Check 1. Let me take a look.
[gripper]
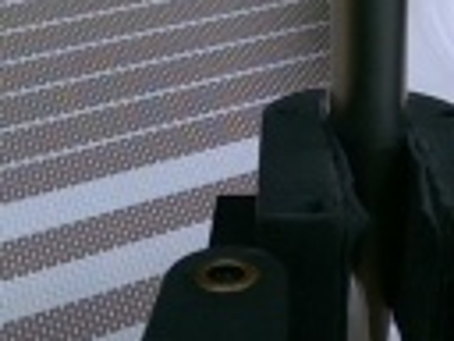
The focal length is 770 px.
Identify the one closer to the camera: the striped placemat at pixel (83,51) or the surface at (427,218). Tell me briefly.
The surface at (427,218) is in front.

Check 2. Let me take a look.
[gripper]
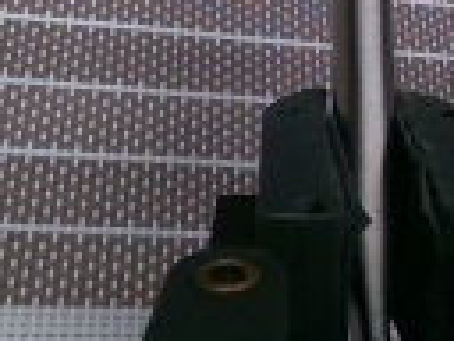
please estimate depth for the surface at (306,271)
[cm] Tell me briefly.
Around 7.7 centimeters.

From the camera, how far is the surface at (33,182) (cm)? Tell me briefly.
Maybe 12.5 centimeters.

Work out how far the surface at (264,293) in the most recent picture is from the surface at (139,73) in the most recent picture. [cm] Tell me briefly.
Close to 7.4 centimeters.

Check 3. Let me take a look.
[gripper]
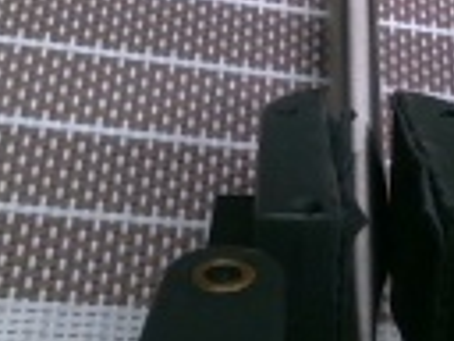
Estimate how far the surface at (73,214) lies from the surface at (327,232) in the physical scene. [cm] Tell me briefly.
Approximately 4.6 centimeters.

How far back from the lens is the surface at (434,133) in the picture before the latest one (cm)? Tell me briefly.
Roughly 9.0 centimeters from the viewpoint.

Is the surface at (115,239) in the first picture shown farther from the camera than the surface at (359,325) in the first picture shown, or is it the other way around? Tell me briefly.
The surface at (115,239) in the first picture shown.

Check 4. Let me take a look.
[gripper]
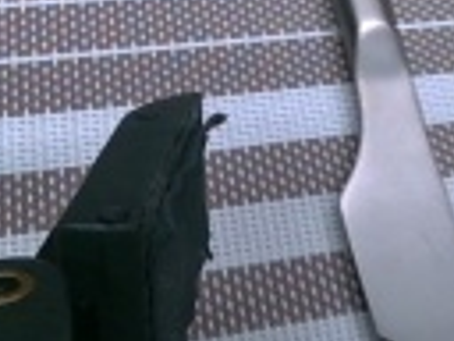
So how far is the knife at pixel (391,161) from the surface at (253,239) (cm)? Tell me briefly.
It's about 3.1 centimeters.

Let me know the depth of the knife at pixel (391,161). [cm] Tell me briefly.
14.7 centimeters.

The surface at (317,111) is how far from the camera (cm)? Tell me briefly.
15.1 centimeters from the camera.

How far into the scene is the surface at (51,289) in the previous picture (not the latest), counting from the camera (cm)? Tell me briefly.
Depth: 10.3 centimeters.

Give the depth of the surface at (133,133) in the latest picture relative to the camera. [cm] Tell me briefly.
9.2 centimeters, roughly.

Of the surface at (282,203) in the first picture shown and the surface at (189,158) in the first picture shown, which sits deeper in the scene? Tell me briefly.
The more distant is the surface at (189,158) in the first picture shown.

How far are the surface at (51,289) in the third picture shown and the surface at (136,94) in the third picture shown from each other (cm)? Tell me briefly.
Around 3.1 centimeters.

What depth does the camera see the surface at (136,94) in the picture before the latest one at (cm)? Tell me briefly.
Estimated at 11.5 centimeters.

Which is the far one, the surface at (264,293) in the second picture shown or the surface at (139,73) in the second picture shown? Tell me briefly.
Probably the surface at (139,73) in the second picture shown.

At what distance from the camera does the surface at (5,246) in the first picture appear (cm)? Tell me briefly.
Around 21.1 centimeters.

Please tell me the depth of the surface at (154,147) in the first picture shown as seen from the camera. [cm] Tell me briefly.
Estimated at 23.1 centimeters.

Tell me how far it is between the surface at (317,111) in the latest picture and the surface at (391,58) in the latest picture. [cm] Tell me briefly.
Looks like 2.0 centimeters.

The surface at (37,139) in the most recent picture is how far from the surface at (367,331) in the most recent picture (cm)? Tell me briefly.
The distance is about 6.9 centimeters.

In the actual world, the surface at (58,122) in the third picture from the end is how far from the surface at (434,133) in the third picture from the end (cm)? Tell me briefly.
approx 6.5 centimeters

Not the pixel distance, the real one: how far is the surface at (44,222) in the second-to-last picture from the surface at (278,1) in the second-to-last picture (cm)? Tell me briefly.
That's roughly 5.1 centimeters.

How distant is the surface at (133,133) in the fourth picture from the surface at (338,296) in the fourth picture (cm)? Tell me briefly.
Around 6.2 centimeters, point to point.

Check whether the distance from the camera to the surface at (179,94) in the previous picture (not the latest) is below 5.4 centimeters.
no

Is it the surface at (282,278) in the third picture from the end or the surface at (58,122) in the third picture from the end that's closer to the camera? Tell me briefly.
The surface at (282,278) in the third picture from the end, it seems.

